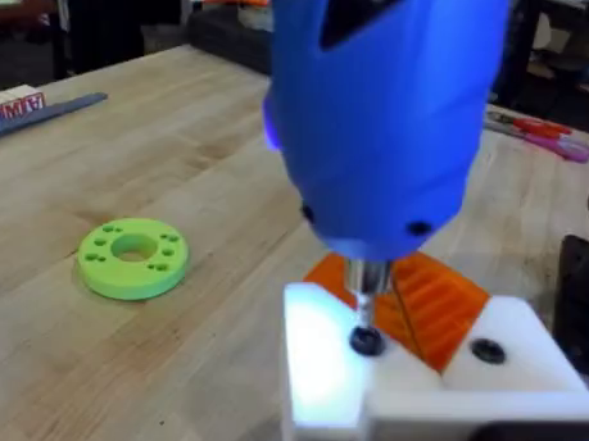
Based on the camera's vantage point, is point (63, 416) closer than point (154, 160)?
Yes

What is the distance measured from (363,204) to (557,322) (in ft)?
1.219

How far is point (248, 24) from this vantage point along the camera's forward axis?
0.845 metres

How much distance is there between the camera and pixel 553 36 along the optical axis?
5.784ft

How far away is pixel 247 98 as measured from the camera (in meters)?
0.740

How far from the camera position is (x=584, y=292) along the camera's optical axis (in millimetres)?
418

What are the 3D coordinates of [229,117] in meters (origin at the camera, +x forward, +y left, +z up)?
(0.672, 0.095, 0.150)

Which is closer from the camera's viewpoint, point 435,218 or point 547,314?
point 435,218

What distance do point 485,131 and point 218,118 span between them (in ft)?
1.417

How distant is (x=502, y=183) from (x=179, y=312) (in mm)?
471

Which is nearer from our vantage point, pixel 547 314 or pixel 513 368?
pixel 513 368

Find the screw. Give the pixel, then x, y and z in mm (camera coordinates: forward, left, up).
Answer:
(366, 339), at (90, -14, -23)

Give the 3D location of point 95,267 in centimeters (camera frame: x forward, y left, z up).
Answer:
(36.0, 15.8, -3.7)

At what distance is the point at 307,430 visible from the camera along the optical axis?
7.3 centimetres

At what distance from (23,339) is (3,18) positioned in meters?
1.354

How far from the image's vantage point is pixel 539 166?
70.1 centimetres

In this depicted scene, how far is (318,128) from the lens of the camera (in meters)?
0.114

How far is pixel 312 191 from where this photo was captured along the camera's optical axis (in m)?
0.126
